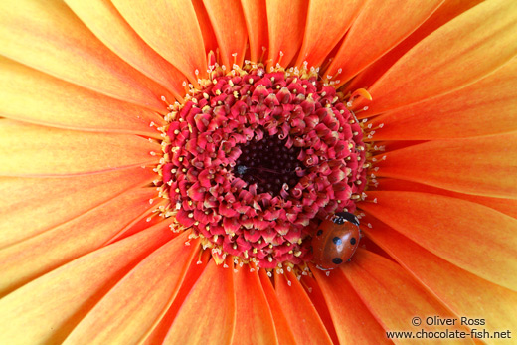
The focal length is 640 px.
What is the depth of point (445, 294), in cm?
6.7
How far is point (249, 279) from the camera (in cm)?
7.4
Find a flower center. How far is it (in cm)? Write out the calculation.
Location: (261, 163)
Endpoints: (166, 213), (353, 115)
Span in pixels = sqrt((353 - 166)^2 + (213 - 115)^2) = 211 px
Actual span: about 2.4 cm
Depth = focal length * actual span / span in pixels = 640 * 2.4 / 211 = 7.3 cm
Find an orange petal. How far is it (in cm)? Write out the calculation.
Location: (393, 293)
Endpoints: (349, 263), (465, 330)
Span in pixels = sqrt((465 - 349)^2 + (330 - 263)^2) = 134 px
Actual span: about 1.5 cm
Depth = focal length * actual span / span in pixels = 640 * 1.5 / 134 = 7.2 cm
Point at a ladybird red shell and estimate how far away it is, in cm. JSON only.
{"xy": [335, 242], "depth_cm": 6.8}
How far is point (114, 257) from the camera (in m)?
0.068
